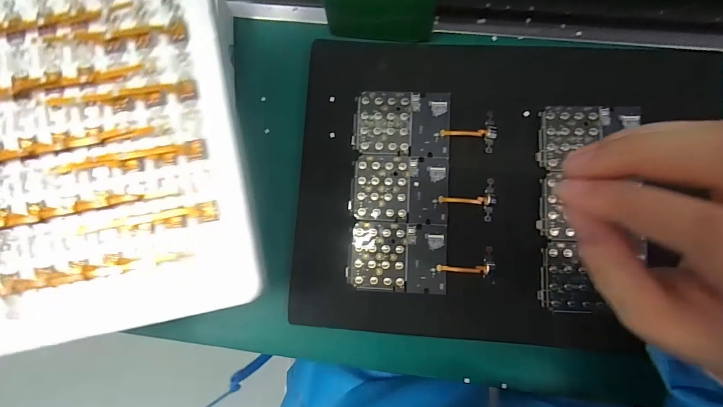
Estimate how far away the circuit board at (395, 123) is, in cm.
28.5
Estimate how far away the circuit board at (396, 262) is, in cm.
27.9
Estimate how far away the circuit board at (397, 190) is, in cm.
28.3
